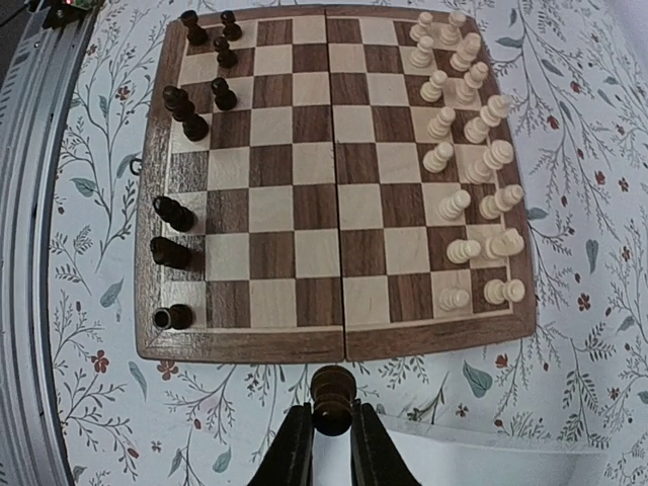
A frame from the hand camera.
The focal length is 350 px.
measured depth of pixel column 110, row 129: 26 cm.
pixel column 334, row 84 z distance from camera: 24 cm.
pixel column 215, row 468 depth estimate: 22 cm.
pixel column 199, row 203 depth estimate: 22 cm.
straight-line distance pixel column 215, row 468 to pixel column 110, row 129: 30 cm.
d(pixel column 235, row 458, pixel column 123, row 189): 23 cm.
